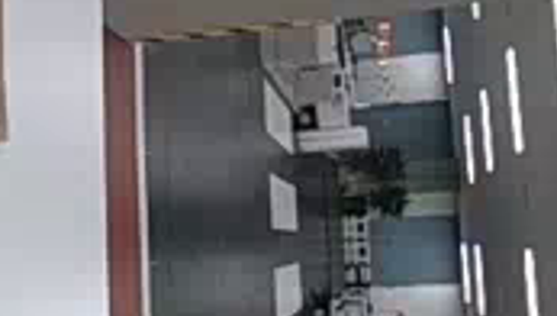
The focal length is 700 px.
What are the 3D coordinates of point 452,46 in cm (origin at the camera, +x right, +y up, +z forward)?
(224.6, 145.6, 951.4)

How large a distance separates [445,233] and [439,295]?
91.9 cm

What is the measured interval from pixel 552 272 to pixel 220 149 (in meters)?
4.37

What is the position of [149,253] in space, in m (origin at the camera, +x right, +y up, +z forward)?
(-0.607, -0.444, 3.215)

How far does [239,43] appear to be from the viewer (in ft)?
19.24

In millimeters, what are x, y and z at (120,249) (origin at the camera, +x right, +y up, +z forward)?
(-660, -382, 2849)

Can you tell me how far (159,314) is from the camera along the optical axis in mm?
3304

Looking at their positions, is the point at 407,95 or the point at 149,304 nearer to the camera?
the point at 149,304

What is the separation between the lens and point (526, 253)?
28.913ft

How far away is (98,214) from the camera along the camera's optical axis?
0.62 meters

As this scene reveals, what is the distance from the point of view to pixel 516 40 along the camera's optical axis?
845.0 cm

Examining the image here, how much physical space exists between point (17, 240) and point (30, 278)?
0.03 metres

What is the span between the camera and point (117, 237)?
2.83 metres

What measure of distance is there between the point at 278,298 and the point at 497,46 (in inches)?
170.03

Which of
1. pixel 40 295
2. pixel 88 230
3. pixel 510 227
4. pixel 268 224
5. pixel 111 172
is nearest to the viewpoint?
pixel 40 295

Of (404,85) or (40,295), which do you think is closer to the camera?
(40,295)

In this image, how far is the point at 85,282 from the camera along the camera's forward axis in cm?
58.6

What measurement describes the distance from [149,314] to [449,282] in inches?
324.97

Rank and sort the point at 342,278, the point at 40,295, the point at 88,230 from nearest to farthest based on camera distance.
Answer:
the point at 40,295 < the point at 88,230 < the point at 342,278

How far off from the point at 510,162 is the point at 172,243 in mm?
6624

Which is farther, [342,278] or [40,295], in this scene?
[342,278]

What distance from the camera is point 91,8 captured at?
63.8cm

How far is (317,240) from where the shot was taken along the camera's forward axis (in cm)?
1045.7
